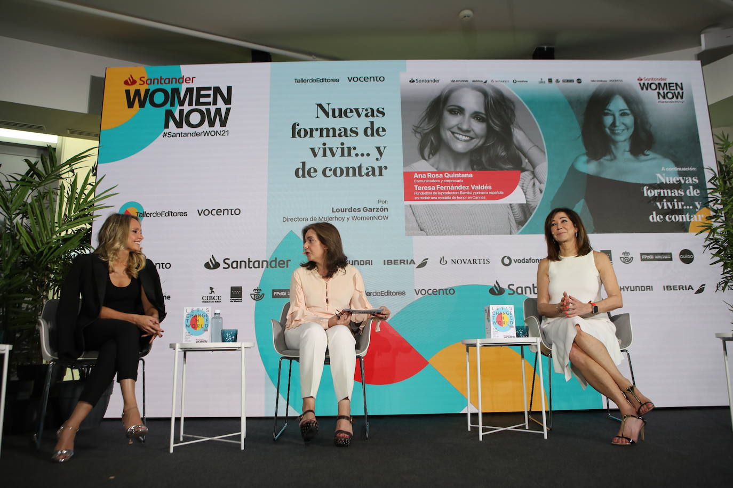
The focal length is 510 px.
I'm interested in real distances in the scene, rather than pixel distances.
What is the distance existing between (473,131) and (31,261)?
3.43m

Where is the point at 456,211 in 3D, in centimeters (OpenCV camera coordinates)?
(71, -26, 407)

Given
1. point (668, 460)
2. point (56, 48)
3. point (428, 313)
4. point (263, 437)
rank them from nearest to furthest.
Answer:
point (668, 460)
point (263, 437)
point (428, 313)
point (56, 48)

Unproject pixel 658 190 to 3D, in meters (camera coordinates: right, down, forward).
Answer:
(2.36, -0.43, 4.16)

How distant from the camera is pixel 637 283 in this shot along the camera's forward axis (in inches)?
158

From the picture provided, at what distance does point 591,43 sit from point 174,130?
3.97 metres

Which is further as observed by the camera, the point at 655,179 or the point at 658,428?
the point at 655,179

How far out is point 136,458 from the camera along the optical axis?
7.78 feet

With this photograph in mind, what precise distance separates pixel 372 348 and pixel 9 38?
435cm

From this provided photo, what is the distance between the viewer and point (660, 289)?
4000 millimetres

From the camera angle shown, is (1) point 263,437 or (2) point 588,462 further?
(1) point 263,437

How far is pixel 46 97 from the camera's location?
4.68 metres

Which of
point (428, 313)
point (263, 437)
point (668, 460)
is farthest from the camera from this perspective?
point (428, 313)

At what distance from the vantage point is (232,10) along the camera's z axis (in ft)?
14.5

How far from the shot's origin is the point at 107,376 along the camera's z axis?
2.57 m

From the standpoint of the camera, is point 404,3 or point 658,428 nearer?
point 658,428

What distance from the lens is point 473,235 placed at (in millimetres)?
4047

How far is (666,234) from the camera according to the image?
4.09m

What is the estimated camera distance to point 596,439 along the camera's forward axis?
2.70 meters

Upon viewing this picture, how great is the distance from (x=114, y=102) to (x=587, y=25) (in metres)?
4.21

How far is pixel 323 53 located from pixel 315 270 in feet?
9.42

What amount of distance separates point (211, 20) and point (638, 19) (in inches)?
149

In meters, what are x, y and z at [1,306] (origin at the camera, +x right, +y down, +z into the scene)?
(-2.37, 0.40, 3.34)
